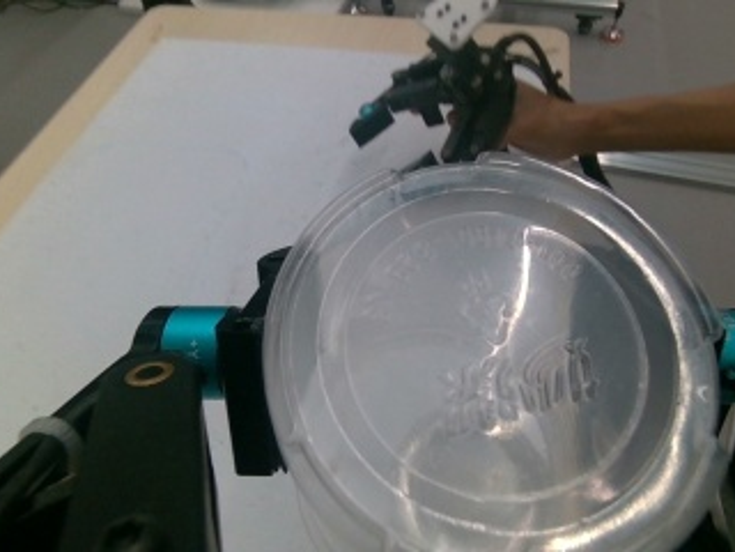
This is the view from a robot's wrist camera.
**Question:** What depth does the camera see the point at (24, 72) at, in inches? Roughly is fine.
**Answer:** Roughly 70in.

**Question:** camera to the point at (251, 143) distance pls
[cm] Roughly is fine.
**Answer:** That's 53cm.

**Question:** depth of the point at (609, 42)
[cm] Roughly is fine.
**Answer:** Looks like 158cm.

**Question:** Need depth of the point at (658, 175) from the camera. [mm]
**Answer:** I'd estimate 1292mm.

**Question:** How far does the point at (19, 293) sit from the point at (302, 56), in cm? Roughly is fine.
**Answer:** It comes to 39cm.

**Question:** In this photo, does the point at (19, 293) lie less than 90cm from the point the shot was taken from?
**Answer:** yes

